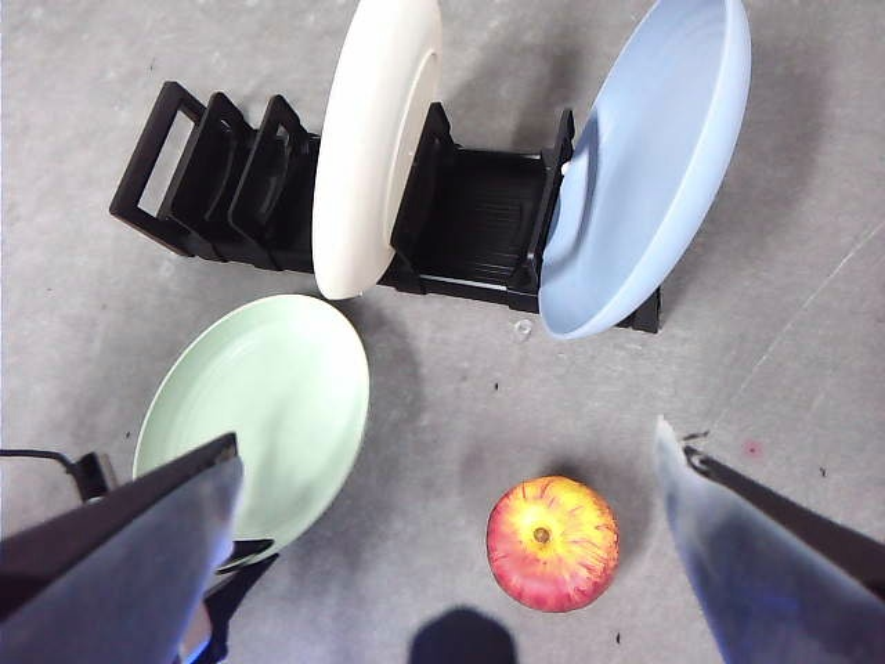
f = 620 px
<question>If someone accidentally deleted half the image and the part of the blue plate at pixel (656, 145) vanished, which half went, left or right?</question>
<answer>right</answer>
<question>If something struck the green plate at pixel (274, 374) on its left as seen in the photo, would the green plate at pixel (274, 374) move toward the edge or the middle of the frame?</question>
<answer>the middle</answer>
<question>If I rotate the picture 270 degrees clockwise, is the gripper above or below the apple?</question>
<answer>below</answer>
